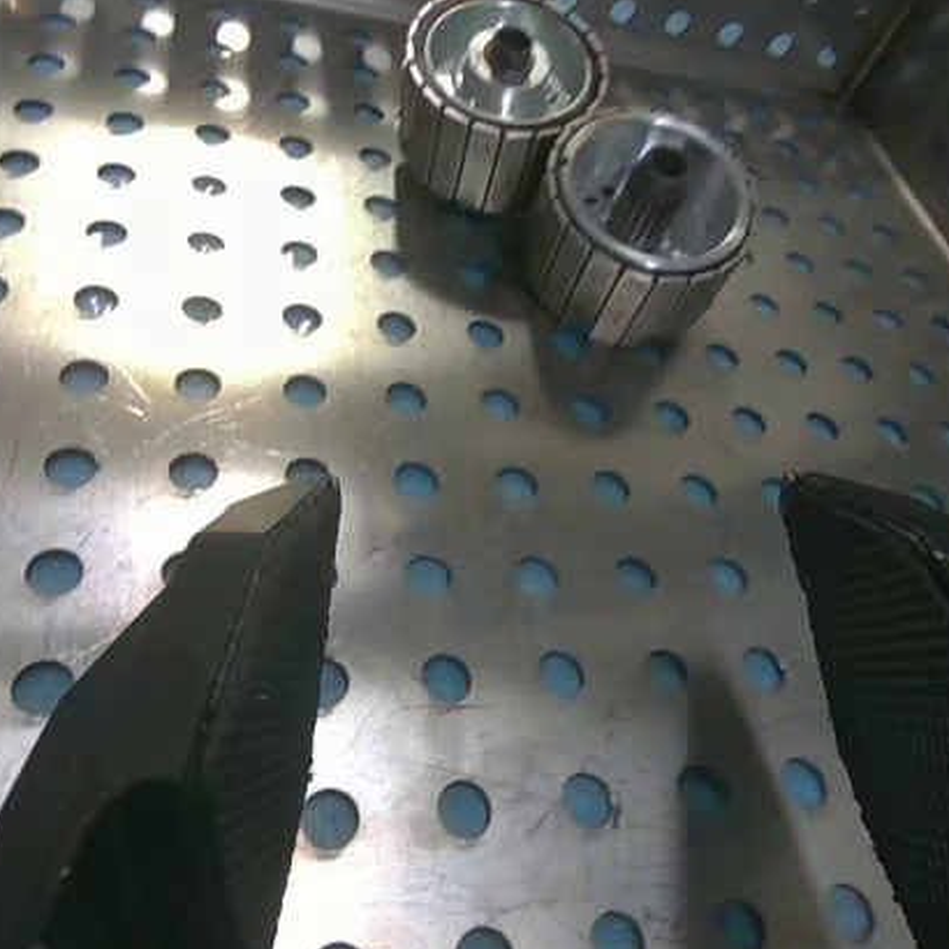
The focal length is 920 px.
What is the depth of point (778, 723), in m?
0.125
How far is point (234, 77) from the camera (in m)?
0.184
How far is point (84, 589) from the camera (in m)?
0.114
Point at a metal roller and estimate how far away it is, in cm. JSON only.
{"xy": [503, 68], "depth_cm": 16.6}
